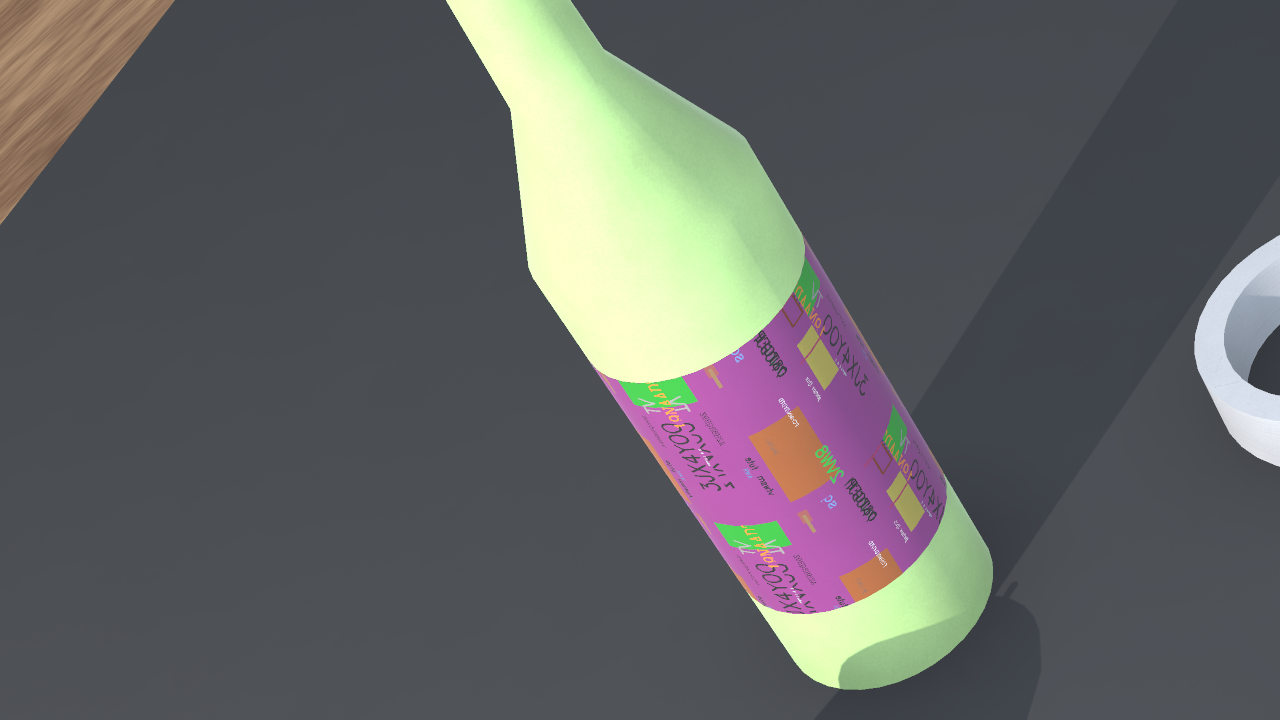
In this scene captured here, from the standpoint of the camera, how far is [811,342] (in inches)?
31.77

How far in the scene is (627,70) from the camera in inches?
30.42

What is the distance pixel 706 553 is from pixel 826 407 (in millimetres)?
167

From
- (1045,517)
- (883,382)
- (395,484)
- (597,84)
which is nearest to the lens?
(597,84)

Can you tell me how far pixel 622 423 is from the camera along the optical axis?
104.8 cm

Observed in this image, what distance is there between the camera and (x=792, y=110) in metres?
1.15

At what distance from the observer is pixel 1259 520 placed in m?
0.85

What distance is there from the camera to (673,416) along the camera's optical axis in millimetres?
809

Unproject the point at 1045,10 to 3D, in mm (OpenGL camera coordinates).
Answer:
(168, 145, -1111)

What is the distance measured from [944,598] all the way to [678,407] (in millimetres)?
125

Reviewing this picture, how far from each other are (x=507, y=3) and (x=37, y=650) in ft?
1.63

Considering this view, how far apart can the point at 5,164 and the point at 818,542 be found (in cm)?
229.7

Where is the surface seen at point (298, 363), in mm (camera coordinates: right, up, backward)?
(-151, -2, -1190)

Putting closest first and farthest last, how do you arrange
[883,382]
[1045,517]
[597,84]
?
[597,84] → [883,382] → [1045,517]

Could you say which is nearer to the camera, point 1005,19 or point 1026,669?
point 1026,669

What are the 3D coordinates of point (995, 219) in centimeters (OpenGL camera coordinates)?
(13.6, 5.4, -102.8)

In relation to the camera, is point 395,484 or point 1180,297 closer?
point 1180,297

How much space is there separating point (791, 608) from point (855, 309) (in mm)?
196

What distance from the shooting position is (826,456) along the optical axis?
822 millimetres

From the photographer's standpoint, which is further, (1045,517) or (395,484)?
(395,484)

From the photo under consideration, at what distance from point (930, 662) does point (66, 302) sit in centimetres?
60.4

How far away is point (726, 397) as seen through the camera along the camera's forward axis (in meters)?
0.80

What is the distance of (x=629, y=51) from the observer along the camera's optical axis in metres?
1.25
